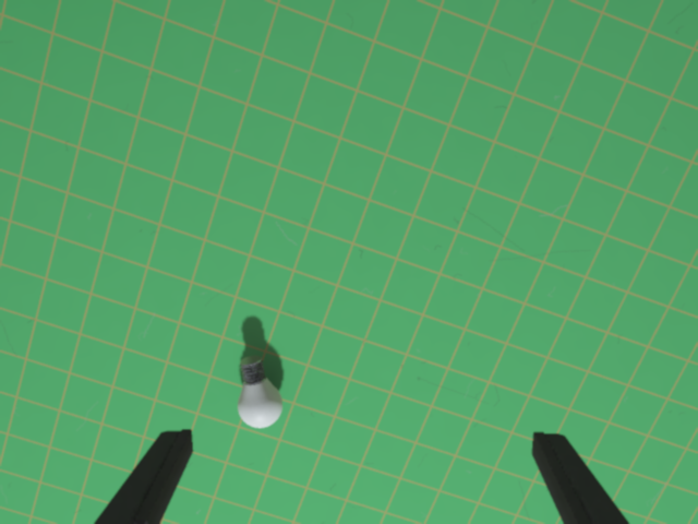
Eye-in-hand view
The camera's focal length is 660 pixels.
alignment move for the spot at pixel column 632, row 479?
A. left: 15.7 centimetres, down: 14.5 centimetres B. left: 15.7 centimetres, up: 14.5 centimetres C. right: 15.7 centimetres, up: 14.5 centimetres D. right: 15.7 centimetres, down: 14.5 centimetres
D.
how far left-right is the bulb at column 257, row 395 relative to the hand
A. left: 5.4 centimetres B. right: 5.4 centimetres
A.
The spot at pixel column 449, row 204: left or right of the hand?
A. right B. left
A.
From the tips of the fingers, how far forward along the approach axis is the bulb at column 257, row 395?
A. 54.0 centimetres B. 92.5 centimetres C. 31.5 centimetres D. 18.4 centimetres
D.
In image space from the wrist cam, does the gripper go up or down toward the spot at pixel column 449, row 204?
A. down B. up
B.
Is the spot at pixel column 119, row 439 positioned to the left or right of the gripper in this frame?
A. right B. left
B.
